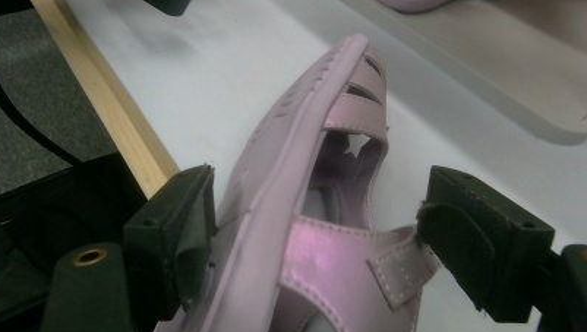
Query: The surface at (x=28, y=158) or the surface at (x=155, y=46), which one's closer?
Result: Pretty sure it's the surface at (x=155, y=46).
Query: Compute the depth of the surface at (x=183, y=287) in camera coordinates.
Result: Approximately 72 mm.
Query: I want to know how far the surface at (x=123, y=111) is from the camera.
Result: The depth is 196 mm.
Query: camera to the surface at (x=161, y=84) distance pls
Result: The surface at (x=161, y=84) sits about 207 mm away.
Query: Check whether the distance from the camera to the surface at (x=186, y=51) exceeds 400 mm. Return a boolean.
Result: false
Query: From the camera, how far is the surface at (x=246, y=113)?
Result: The surface at (x=246, y=113) sits about 197 mm away.
